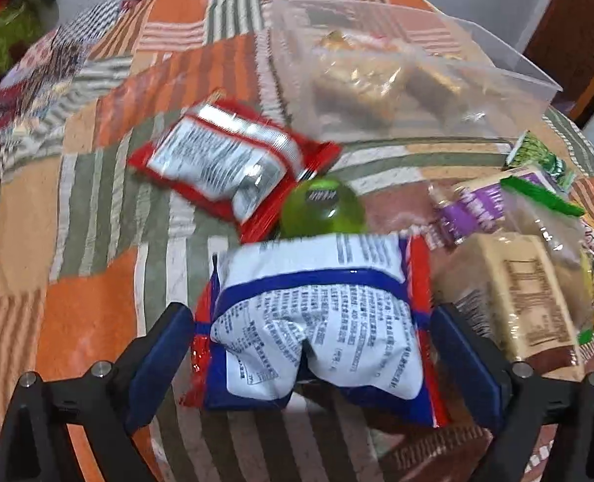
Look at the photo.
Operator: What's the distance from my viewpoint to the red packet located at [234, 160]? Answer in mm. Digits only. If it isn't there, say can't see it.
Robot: 164
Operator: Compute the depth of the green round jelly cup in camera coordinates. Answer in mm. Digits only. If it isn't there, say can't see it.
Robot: 139
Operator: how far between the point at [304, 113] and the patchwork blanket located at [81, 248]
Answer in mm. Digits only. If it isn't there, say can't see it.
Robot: 194
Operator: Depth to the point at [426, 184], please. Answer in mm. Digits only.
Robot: 182
